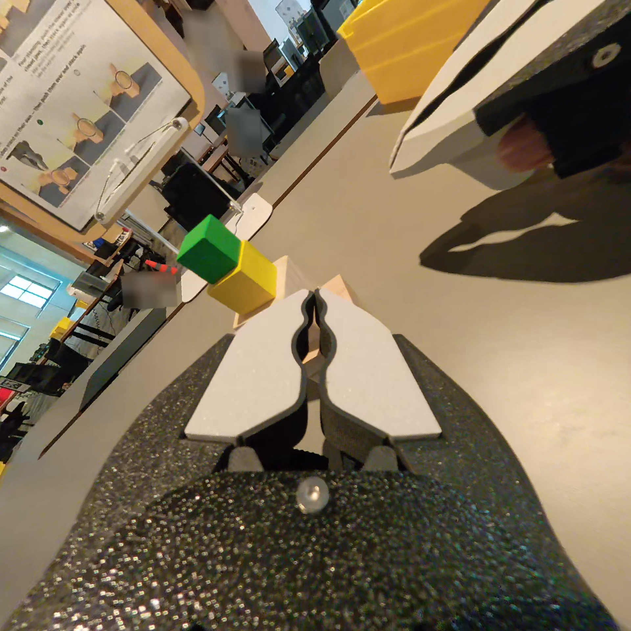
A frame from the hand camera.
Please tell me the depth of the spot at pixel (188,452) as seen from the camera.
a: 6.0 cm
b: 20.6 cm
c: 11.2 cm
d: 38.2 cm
a
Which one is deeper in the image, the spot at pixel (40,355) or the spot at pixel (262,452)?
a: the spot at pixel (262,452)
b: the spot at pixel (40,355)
b
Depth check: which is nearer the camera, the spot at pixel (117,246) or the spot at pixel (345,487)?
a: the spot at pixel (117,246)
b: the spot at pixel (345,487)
b
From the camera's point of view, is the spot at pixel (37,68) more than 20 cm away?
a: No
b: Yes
b
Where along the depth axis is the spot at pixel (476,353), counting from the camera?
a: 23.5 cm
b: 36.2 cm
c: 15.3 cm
c
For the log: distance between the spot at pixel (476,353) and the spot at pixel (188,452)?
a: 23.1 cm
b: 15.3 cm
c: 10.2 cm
b
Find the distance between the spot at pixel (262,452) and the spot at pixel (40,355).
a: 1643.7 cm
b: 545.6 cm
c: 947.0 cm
b
